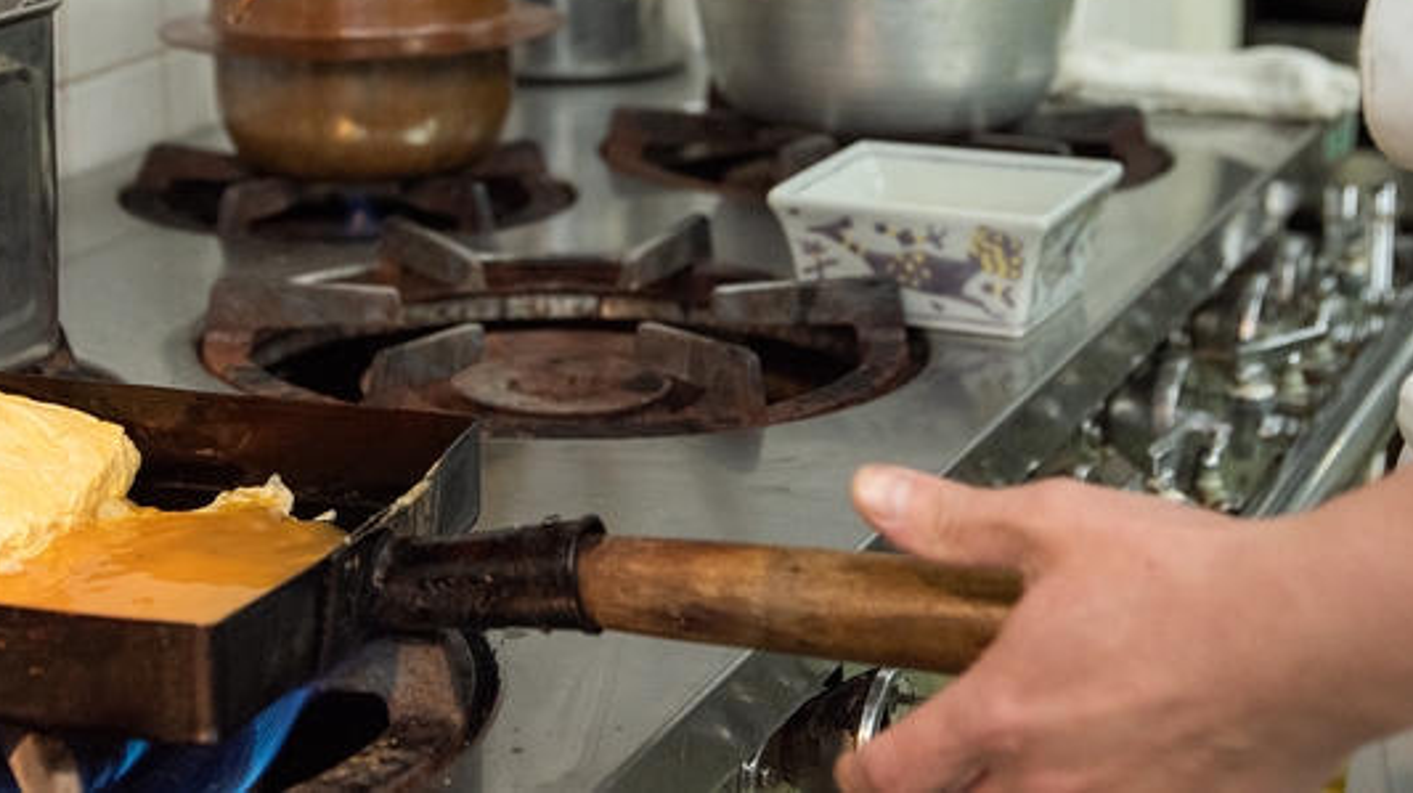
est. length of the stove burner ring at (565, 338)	0.27 m
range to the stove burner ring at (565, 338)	1.41 m
